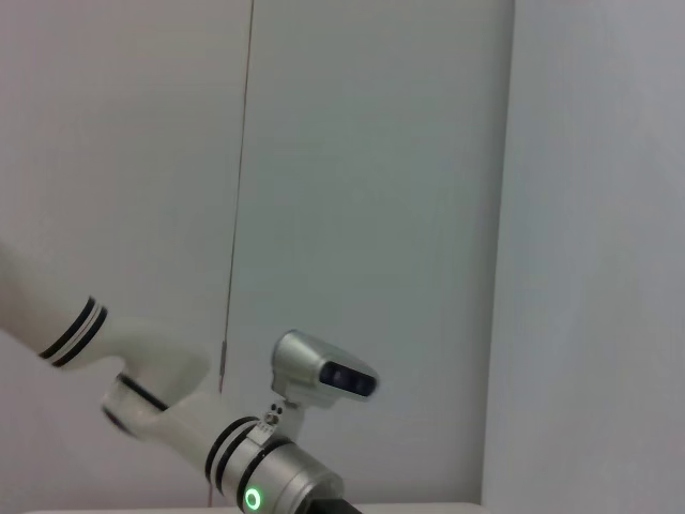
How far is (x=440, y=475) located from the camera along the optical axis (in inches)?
36.26

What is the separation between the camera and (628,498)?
649 millimetres

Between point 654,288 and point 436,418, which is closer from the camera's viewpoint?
point 654,288

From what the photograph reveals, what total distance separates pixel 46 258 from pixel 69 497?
29.6cm

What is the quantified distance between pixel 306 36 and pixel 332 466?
1.884 feet

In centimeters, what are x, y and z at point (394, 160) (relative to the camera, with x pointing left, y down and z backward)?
(-6.2, -13.6, -88.6)

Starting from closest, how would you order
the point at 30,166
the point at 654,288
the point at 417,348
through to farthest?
the point at 654,288 → the point at 30,166 → the point at 417,348

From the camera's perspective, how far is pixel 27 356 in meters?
0.786

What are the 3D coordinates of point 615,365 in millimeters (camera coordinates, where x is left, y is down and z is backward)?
(-277, 110, -679)

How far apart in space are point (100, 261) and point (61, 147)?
0.471 feet

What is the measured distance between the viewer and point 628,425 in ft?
2.153

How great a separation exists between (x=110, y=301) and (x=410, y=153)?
43.6cm

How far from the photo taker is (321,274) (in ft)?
2.853

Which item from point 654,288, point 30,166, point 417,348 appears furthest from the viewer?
point 417,348

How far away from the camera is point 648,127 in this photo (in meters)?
0.663

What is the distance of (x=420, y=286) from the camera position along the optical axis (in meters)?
0.903

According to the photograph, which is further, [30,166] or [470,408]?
[470,408]

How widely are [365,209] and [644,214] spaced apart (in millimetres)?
354

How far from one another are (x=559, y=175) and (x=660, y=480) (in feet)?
1.183

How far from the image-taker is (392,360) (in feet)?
2.950

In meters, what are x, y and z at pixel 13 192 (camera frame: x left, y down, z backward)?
(0.396, -0.079, -0.771)

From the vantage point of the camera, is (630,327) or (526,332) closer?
(630,327)

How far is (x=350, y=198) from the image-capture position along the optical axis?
2.865ft
